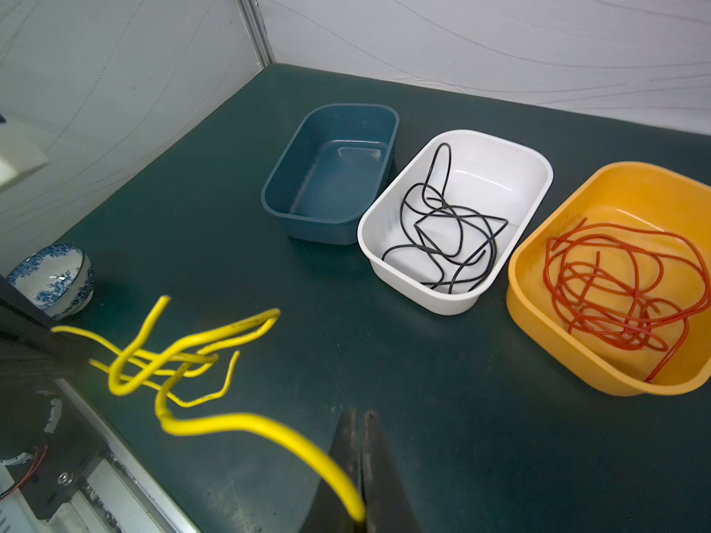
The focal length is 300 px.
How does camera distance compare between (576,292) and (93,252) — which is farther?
(93,252)

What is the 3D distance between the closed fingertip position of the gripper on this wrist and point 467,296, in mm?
225

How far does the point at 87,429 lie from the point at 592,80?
838mm

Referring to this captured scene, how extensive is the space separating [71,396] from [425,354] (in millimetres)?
435

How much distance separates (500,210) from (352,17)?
496 mm

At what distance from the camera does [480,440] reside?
0.936 feet

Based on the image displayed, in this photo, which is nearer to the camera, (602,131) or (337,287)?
(337,287)

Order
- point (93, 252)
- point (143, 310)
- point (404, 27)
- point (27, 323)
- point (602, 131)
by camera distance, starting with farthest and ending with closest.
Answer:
point (404, 27)
point (93, 252)
point (602, 131)
point (143, 310)
point (27, 323)

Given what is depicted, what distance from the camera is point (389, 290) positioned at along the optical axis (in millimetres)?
383

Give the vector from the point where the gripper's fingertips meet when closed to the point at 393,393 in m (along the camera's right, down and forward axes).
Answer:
(0.040, 0.078, 0.223)

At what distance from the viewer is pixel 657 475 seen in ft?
0.824

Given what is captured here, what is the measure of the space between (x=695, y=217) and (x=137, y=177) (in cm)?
87.6

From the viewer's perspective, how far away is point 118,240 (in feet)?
1.698

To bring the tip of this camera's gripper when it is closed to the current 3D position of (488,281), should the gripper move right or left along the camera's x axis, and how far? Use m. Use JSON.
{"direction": "right", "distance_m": 0.131}

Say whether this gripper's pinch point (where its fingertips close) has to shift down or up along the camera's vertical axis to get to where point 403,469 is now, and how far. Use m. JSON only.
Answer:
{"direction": "down", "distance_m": 0.130}

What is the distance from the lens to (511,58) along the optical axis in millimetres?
512

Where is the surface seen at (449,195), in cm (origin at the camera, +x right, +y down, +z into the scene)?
(14.2, -10.0, 44.4)

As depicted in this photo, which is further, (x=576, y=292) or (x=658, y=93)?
(x=658, y=93)

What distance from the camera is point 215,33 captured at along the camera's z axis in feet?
2.212

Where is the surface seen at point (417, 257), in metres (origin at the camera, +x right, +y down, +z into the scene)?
(0.084, -0.011, 0.397)

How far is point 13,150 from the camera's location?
0.133 m

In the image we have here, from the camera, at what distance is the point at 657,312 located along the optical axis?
12.41 inches

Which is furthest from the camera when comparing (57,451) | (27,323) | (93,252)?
(93,252)

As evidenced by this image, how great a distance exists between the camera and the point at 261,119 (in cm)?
65.0

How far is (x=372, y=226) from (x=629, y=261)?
305 mm

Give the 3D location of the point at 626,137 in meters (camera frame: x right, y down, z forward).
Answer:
(0.421, -0.187, 0.452)

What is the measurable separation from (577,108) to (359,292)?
502 millimetres
